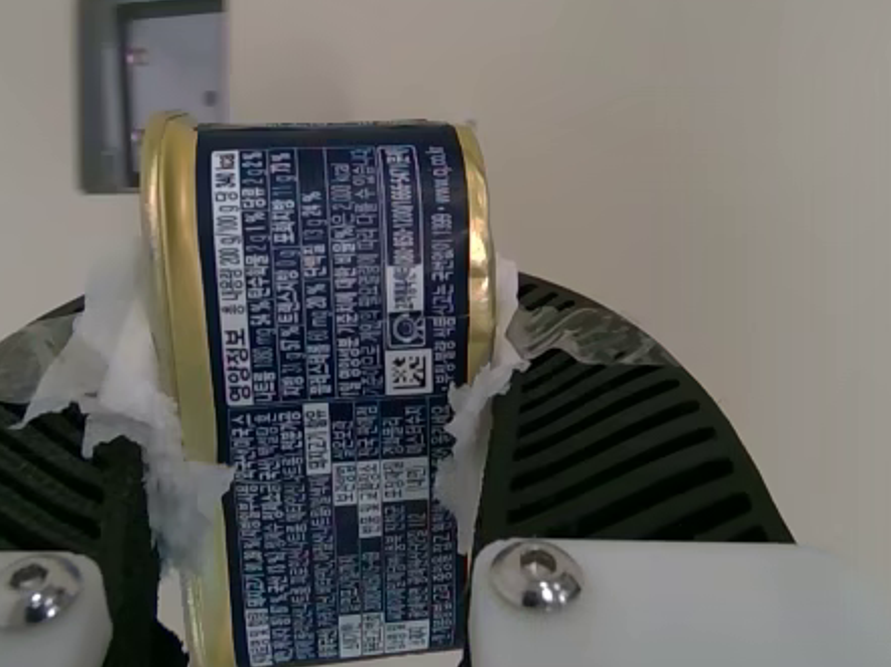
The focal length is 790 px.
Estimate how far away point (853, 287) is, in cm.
20.5
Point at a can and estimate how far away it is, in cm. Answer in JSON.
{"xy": [321, 254], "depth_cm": 10.6}
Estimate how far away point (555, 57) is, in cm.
21.7
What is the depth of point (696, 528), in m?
0.08
